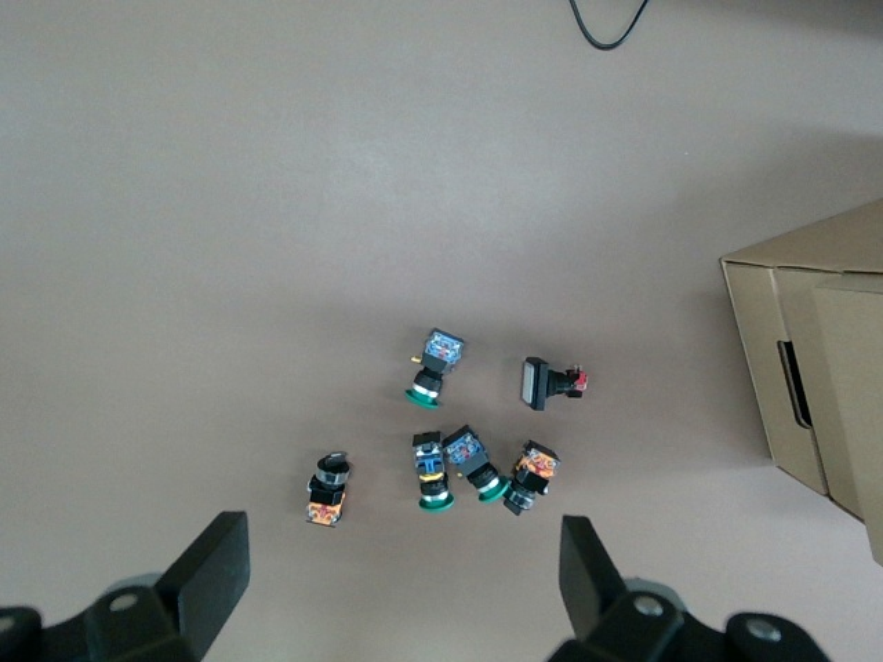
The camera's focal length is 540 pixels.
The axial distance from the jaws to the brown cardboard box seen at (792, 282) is 29 centimetres.
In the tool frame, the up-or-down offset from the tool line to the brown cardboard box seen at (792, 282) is 7 centimetres up.
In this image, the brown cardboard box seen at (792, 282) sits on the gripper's right.
